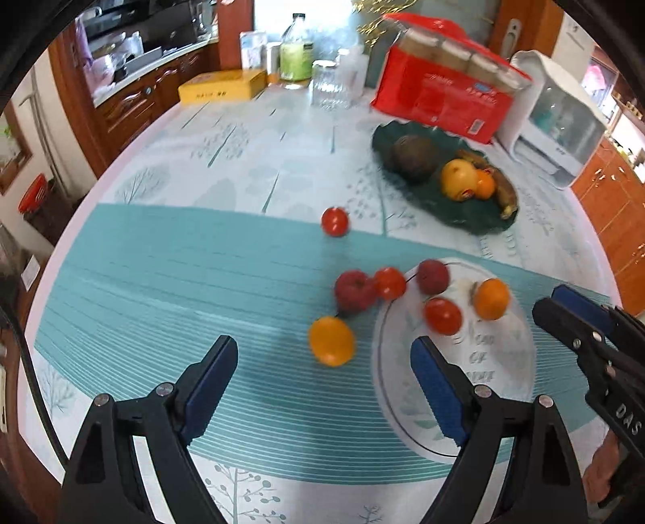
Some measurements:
Q: Would the small orange at x=331, y=341 be too wide for fingers opened to 2.8 inches?
A: No
Q: Is the lone tomato at x=335, y=222 narrow enough for the fingers, given they open to 0.46 inches?
A: No
Q: Up or down: where is the small orange at x=331, y=341 in the image relative to the lone tomato at x=335, y=222?
A: Down
Q: What should the robot do to move the dark red fruit at x=354, y=290 to where the lone tomato at x=335, y=222 is? Give the distances along the camera's left/right, up/down and forward/back.
A: 0.5 inches to the left; 2.4 inches up; 1.6 inches forward
